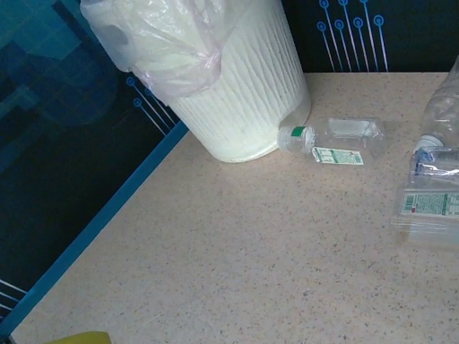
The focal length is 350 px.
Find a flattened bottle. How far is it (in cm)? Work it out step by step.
Pixel: (338, 157)
Edges: (278, 140), (384, 142)
Apparent span = sqrt((384 - 278)^2 + (142 - 140)^2) = 106 px
Physical span ≈ 16.2 cm
Distance = focal length * physical span / apparent span = 350 * 16.2 / 106 = 53.5 cm
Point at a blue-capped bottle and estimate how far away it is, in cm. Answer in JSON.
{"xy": [454, 106], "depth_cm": 43.1}
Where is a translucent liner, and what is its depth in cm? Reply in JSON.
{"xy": [164, 36], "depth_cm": 42.7}
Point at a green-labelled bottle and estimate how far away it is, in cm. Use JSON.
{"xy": [441, 204], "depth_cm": 35.1}
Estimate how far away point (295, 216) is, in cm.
49.8
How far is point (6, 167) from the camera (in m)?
0.600
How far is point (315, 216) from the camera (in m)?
0.484
